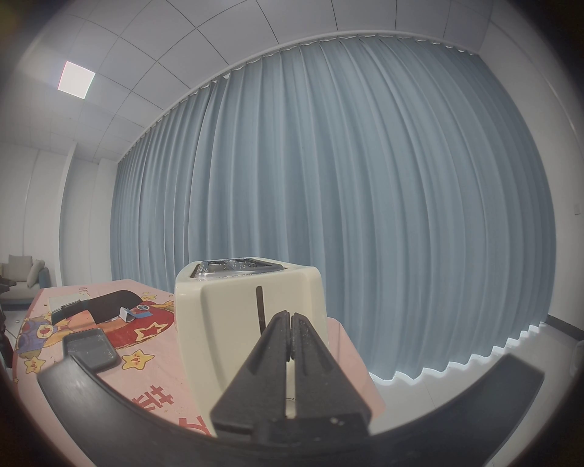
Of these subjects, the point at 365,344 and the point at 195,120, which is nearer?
the point at 365,344

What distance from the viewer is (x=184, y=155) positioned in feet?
4.133

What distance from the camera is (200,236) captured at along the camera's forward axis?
111.5 cm

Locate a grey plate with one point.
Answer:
(92, 349)

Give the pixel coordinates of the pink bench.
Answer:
(154,370)

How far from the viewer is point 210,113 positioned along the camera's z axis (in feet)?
3.872

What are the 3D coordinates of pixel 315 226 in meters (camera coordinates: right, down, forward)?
(0.131, -0.039, 0.858)

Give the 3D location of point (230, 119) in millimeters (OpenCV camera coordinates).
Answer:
(-519, -966, 1112)

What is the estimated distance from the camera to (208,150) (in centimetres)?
117.3

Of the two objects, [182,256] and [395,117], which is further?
[182,256]

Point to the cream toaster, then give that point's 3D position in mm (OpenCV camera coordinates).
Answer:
[224, 304], at (-42, 45, 89)

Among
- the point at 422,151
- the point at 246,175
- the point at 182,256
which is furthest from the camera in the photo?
the point at 182,256

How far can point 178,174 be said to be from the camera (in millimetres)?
1245

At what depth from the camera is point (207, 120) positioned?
117.6 cm

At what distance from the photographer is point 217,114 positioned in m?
1.209

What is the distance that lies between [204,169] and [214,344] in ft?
4.591

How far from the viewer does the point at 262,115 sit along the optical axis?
1.008 metres

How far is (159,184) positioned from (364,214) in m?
1.984

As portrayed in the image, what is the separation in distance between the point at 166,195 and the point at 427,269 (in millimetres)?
2163

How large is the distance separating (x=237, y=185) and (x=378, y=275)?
1.034 m
